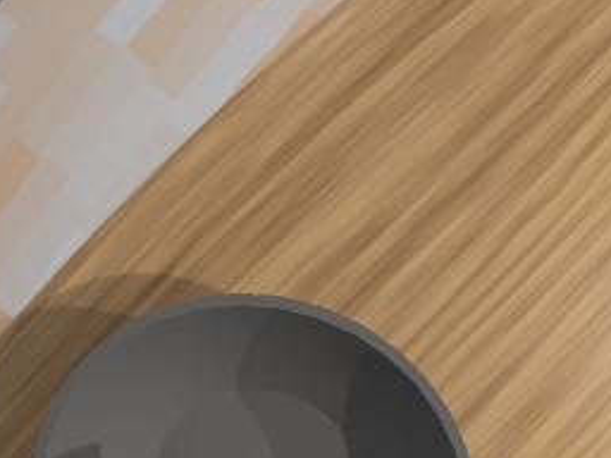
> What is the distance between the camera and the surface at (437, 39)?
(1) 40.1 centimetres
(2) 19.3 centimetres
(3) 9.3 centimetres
2
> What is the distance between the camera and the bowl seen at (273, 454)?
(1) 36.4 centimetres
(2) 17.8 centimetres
2
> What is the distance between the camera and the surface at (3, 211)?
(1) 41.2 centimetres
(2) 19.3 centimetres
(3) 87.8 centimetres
2
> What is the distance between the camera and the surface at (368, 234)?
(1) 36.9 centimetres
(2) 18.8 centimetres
2
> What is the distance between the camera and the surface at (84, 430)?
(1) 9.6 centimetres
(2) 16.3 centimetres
2
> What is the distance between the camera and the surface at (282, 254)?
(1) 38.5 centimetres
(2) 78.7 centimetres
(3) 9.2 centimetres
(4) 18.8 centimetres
4
